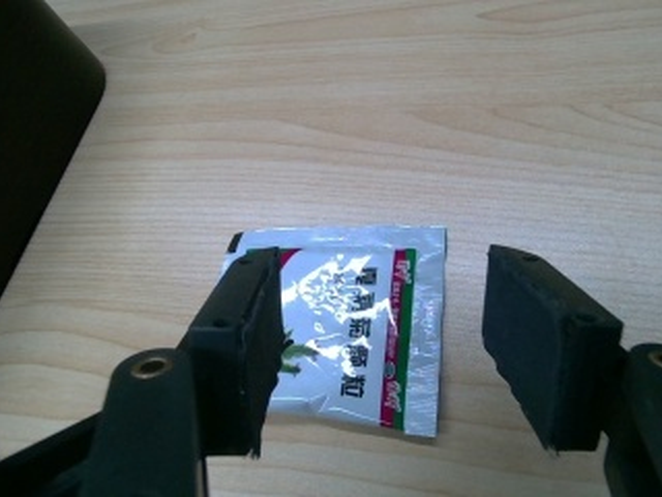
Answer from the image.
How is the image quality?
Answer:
The image is a little soft and grainy, with bright glare on the shiny packaging.
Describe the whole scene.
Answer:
A silvery-white sachet with red and green stripes and dark printed characters lies flat on a pale wood-grain surface. Two black gripper fingers reach in from the lower left and lower right, with the left one covering part of the sachet. A dark object with a rounded corner is partly visible at the upper left.
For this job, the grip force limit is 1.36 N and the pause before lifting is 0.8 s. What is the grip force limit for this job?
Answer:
1.36 N
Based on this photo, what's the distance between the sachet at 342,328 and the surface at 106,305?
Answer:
Approx. 0.105 meters
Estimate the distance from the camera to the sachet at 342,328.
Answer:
Approx. 0.149 meters
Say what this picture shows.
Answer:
A shiny sachet with printed characters lies on a light wood-grain surface between two black gripper fingers.
